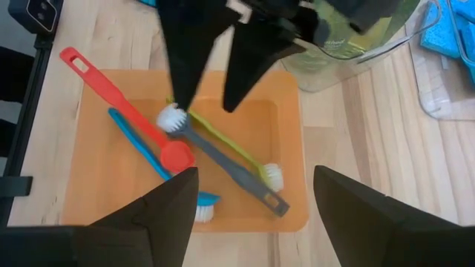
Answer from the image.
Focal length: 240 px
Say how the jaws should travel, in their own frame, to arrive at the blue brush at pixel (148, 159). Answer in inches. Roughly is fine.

left: 5, down: 3, forward: 7

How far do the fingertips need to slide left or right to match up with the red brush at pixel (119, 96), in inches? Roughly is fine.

left: 6

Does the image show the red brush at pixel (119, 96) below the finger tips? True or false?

false

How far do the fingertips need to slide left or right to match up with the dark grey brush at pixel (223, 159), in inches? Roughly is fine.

left: 1

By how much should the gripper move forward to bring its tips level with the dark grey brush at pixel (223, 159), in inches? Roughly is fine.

7

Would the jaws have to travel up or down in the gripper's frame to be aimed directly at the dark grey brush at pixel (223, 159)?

down

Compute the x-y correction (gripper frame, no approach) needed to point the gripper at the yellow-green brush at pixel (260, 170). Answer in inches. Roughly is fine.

right: 1, down: 4

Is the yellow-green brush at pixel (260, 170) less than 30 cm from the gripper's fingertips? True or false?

true

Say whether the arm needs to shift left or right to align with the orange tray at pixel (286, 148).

right

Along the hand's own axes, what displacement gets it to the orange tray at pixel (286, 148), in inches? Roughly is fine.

right: 2, down: 3, forward: 8

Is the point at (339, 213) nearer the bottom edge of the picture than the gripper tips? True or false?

true

